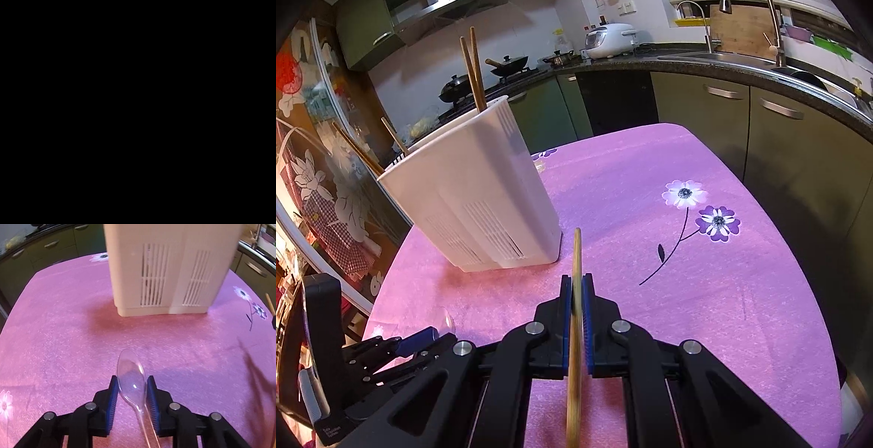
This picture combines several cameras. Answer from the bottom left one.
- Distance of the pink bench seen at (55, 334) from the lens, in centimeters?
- Close to 16 cm.
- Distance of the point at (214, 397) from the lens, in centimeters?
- Close to 12 cm.
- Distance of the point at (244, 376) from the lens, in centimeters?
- Close to 13 cm.
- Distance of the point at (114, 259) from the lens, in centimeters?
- Close to 11 cm.
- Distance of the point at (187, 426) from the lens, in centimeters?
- Close to 6 cm.
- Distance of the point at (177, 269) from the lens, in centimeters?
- Close to 12 cm.
